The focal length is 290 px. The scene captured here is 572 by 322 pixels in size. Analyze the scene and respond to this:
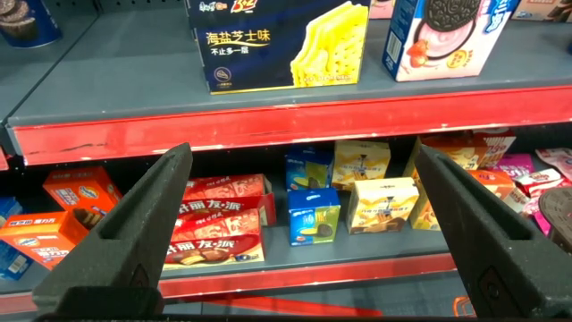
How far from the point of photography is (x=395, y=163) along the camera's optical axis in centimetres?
69.6

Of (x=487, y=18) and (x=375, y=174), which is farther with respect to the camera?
(x=375, y=174)

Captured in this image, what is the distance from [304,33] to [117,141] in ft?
0.636

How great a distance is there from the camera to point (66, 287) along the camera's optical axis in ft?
0.204

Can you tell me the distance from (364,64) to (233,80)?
14.3 centimetres

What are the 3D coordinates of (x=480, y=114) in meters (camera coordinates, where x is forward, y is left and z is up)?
(0.294, -0.198, 0.047)

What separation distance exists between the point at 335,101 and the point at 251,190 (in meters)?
0.299

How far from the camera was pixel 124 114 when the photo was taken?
0.266 meters

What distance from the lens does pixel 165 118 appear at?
0.267 m

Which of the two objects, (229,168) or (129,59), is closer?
(129,59)

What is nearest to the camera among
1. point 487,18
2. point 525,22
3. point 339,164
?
point 487,18

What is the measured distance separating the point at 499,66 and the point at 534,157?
1.738 ft

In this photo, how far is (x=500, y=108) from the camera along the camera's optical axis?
11.60 inches

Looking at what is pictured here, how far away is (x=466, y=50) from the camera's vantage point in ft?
0.910

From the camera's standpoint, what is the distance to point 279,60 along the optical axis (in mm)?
262

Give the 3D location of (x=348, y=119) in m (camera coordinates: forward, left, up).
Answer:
(0.281, -0.061, 0.040)

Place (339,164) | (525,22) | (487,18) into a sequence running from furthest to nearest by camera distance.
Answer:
(339,164)
(525,22)
(487,18)

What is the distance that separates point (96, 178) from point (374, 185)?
1.656ft

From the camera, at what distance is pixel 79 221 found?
58.2cm

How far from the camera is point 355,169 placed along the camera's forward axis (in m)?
0.581

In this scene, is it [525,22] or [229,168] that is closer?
[525,22]

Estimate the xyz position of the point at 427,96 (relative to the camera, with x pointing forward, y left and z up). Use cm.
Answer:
(28.6, -14.0, 6.4)
